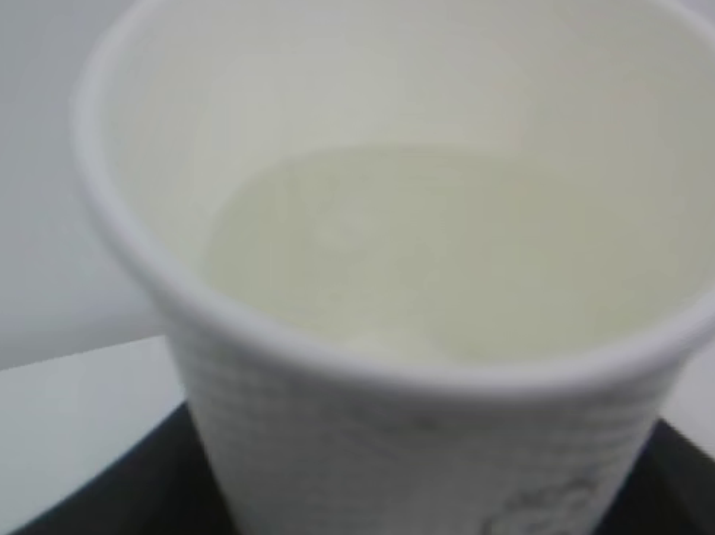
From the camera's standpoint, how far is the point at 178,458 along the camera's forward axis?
0.09m

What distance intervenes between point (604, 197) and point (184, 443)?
75 millimetres

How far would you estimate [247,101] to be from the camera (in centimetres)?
11.1

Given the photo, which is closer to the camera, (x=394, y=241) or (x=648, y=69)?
(x=648, y=69)

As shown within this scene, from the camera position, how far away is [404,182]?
133 millimetres

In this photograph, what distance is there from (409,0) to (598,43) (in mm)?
31

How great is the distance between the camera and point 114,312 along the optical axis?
381mm

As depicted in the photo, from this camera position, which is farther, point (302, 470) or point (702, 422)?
point (702, 422)

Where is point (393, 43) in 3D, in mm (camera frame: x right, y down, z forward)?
(6, -38, 119)

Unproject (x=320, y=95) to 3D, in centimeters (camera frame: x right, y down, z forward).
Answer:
(-0.6, -2.9, 12.0)

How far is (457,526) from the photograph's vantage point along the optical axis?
0.07 meters

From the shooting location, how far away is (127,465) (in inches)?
3.65

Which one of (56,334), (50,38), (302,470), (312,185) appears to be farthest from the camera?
(56,334)

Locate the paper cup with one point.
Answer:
[435,296]

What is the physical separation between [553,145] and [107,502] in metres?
0.09

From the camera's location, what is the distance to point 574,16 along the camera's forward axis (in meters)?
0.11

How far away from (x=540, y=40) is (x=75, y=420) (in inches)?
10.75

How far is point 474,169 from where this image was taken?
0.13m
